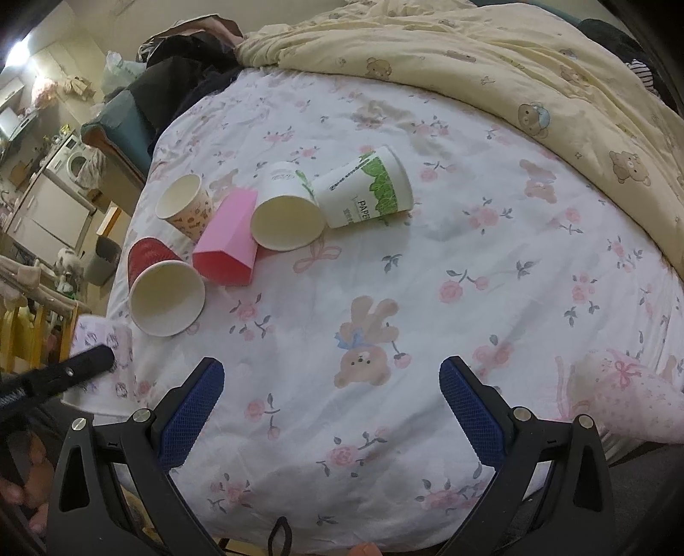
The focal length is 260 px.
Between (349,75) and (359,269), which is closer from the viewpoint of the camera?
(359,269)

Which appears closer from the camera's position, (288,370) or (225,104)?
(288,370)

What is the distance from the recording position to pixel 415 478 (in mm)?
141

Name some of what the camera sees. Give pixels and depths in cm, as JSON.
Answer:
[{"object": "green-leaf cup", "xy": [366, 192], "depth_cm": 21.5}, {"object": "plain-lined white cup", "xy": [287, 210], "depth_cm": 22.6}]

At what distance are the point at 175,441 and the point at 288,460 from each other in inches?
5.32

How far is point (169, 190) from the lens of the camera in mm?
267

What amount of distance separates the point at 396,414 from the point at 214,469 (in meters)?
0.165

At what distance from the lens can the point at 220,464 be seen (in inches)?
6.97

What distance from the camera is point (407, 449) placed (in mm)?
152

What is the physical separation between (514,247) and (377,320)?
14.7 centimetres

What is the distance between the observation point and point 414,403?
0.547 feet

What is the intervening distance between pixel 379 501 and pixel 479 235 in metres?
0.241

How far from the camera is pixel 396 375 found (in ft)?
0.610

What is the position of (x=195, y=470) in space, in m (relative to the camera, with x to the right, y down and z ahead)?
(-0.127, 0.172, 0.175)

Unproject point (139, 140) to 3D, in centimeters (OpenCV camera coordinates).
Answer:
(-45.6, -34.4, 42.9)

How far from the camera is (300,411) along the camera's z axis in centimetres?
19.2

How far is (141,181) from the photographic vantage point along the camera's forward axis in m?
0.469

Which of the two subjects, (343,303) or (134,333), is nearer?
(343,303)
